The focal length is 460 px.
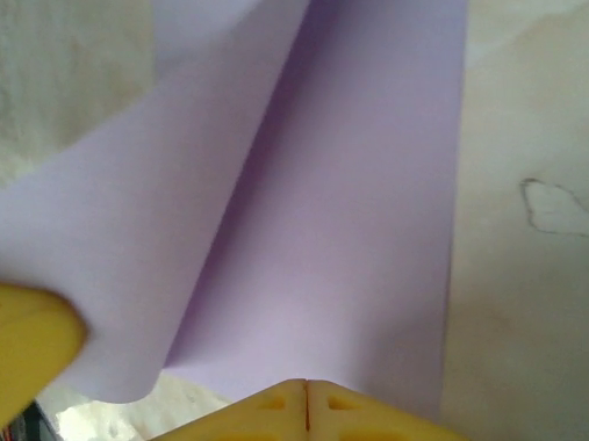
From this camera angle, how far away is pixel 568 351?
0.066m

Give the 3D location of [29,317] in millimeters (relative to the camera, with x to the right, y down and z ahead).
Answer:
(-47, 17, 81)

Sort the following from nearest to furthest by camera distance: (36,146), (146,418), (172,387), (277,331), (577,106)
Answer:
(577,106) → (277,331) → (172,387) → (146,418) → (36,146)

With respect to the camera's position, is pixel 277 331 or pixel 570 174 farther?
pixel 277 331

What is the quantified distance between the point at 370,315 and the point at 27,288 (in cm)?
6.6

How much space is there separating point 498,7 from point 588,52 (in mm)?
15

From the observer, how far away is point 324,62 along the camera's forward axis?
0.094 m

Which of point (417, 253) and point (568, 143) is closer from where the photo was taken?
point (568, 143)

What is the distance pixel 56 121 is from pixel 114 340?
0.159 metres

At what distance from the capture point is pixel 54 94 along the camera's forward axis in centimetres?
21.6

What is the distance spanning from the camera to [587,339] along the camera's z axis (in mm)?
64

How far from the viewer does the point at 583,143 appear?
6.2 centimetres

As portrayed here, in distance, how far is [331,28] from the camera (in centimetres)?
9.1

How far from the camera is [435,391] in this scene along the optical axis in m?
0.084

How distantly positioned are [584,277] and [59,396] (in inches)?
12.10

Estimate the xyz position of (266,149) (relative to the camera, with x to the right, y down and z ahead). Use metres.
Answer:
(-0.007, -0.017, 0.110)

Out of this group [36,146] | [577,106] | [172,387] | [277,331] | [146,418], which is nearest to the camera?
[577,106]

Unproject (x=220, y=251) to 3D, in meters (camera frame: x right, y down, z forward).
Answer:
(-0.021, 0.009, 0.130)

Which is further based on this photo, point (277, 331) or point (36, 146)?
point (36, 146)

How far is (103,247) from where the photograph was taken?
0.275 ft

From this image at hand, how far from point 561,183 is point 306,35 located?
5.9 centimetres

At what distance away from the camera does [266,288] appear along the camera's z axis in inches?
4.59

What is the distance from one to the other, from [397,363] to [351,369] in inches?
0.51
